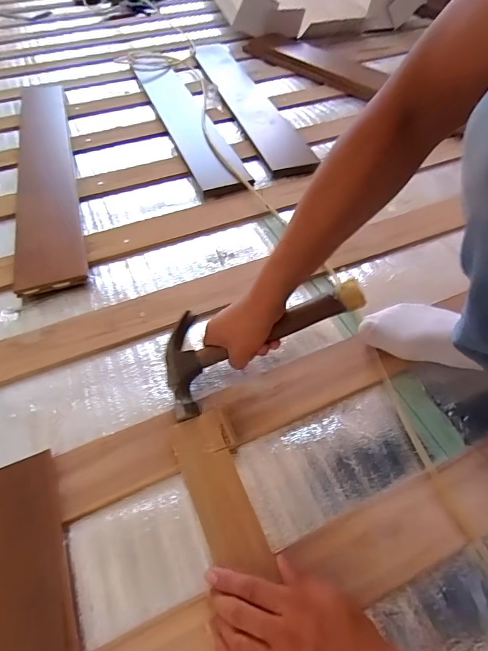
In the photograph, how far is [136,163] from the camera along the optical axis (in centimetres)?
92.7

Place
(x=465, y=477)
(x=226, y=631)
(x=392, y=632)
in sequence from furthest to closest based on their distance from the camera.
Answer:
(x=465, y=477) > (x=392, y=632) > (x=226, y=631)

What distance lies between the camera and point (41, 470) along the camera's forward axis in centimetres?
47.1

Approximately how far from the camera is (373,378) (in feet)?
1.85

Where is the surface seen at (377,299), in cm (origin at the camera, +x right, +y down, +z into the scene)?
(22.8, -4.6, 65.9)

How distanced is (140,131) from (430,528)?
3.486 ft

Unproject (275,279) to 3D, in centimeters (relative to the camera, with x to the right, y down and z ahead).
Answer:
(3.5, -5.2, 42.6)

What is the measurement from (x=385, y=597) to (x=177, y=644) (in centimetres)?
21.5

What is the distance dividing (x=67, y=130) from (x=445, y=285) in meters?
1.05

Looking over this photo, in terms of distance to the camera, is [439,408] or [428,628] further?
[439,408]

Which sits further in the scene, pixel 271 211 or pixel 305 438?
pixel 271 211

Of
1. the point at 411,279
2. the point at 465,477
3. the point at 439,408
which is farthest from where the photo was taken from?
the point at 411,279

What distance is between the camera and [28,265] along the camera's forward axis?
681 millimetres

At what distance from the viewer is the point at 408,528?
0.43 metres

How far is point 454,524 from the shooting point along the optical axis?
1.425ft

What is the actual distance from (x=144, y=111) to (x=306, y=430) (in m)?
1.03

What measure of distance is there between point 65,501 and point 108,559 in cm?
8.2

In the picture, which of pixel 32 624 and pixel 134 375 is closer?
pixel 32 624

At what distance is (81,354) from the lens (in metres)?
0.58

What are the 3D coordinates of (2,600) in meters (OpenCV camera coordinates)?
(-0.255, 0.289, 0.392)

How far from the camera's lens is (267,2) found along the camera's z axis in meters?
1.40

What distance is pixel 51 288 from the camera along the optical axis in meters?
0.65

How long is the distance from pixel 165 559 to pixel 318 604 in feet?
0.56
